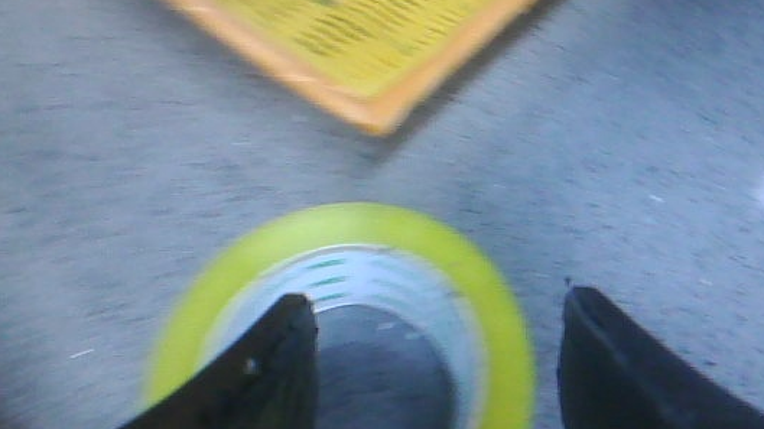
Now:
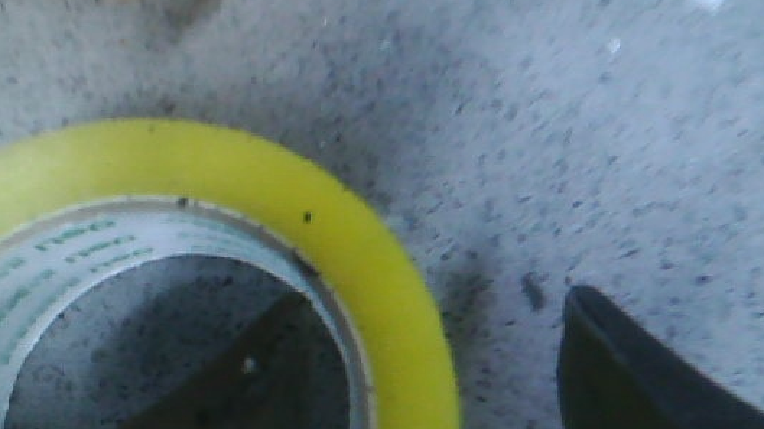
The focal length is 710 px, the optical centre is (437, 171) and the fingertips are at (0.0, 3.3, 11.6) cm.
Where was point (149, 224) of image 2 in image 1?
[358, 266]
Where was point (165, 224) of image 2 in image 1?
[370, 267]
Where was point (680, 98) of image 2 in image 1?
[702, 239]
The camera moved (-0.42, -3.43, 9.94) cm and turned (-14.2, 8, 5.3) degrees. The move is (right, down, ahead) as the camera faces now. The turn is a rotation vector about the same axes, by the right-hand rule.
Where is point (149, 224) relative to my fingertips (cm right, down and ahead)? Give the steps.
Match in image 1: (358, 266)
Lens distortion: small
Without the rotation = (358, 266) rotated by (14.2, -8, -5.3) degrees = (257, 101)
Parallax in y = 101 - 224 = -123 px
Pixels from centre = 101 - 171 = -70 px
Depth = (focal length × move down - pixels from centre × move ahead) / parallax = (710 × (-3.43) - (-70) × 9.94) / (-123) = (-2435.3 - (-695.8)) / (-123) = -1739.5 / (-123) = 14.1 cm
Right of the camera = (x - centre x) × depth / focal length = (149 - 437) × 14.1 / 710 = -5.7 cm
Down from the camera = (y - centre y) × depth / focal length = (224 - 171) × 14.1 / 710 = 1.1 cm
From the fingertips = (right, down, depth) - fingertips = (-5.7, 1.1, 14.1) - (0.0, 3.3, 11.6) = (-5.7, -2.2, 2.5) cm
Between the fingers? no
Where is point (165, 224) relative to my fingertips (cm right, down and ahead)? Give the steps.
Match in image 1: (370, 267)
Lens distortion: small
Without the rotation = (370, 267) rotated by (14.2, -8, -5.3) degrees = (269, 101)
Parallax in y = 101 - 224 = -123 px
Pixels from centre = 101 - 171 = -70 px
Depth = (focal length × move down - pixels from centre × move ahead) / parallax = (710 × (-3.43) - (-70) × 9.94) / (-123) = (-2435.3 - (-695.8)) / (-123) = -1739.5 / (-123) = 14.1 cm
Right of the camera = (x - centre x) × depth / focal length = (165 - 437) × 14.1 / 710 = -5.4 cm
Down from the camera = (y - centre y) × depth / focal length = (224 - 171) × 14.1 / 710 = 1.1 cm
From the fingertips = (right, down, depth) - fingertips = (-5.4, 1.1, 14.1) - (0.0, 3.3, 11.6) = (-5.4, -2.2, 2.5) cm
Between the fingers? no
